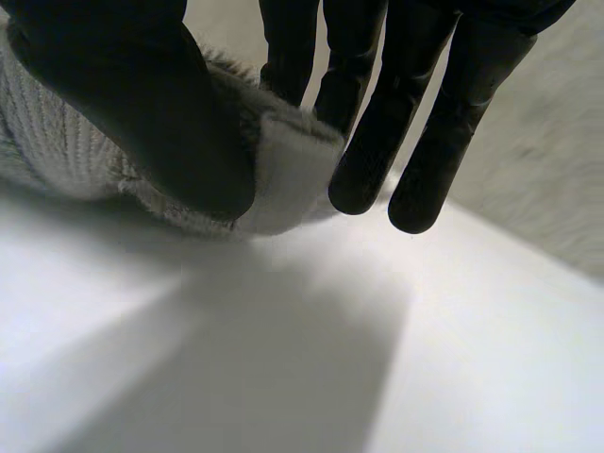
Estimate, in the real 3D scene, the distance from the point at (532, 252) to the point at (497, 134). About 0.169 m.
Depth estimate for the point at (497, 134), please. That's 0.510 m.
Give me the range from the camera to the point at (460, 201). Approximately 0.549 m.
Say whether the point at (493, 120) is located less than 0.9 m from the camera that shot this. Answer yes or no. Yes
